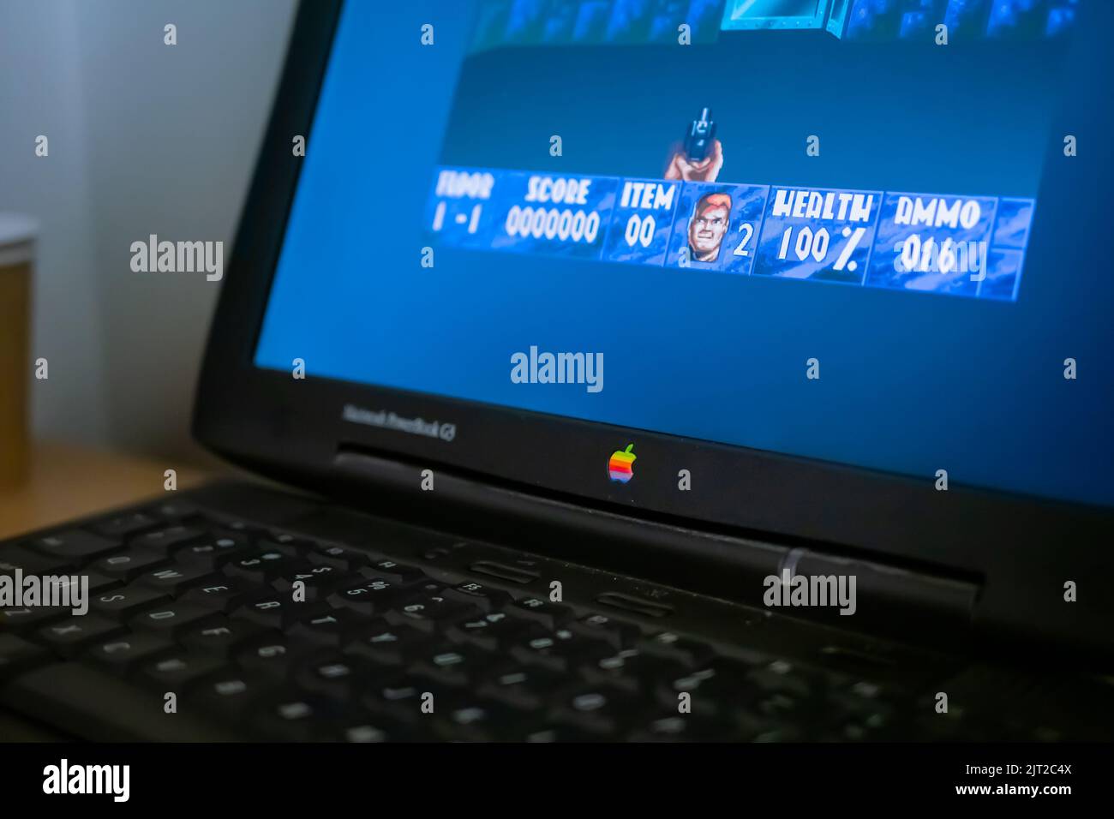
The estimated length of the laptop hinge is 17.5cm.
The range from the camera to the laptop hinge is 47.7cm.
